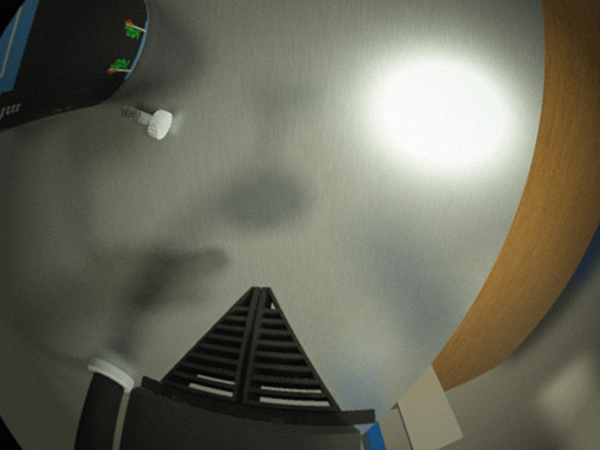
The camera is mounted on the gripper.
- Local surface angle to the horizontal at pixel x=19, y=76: 90 deg
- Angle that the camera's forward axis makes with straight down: 30 deg
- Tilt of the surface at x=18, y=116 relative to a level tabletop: 90 deg
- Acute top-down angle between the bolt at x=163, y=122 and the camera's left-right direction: 27 deg
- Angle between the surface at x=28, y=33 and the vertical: 0 deg
